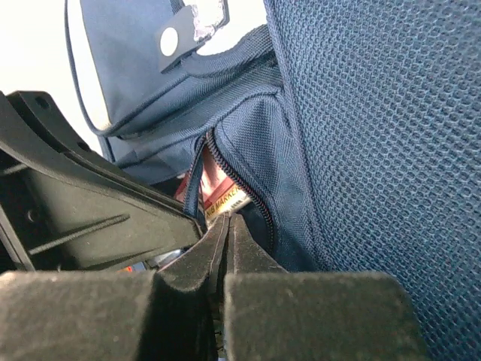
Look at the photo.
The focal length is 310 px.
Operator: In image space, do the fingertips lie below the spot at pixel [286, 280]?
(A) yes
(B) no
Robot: (B) no
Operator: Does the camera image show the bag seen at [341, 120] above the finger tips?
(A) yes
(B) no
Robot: (A) yes
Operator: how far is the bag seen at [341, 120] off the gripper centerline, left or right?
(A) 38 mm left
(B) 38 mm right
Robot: (B) 38 mm right
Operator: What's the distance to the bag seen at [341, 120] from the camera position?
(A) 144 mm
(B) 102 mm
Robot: (B) 102 mm
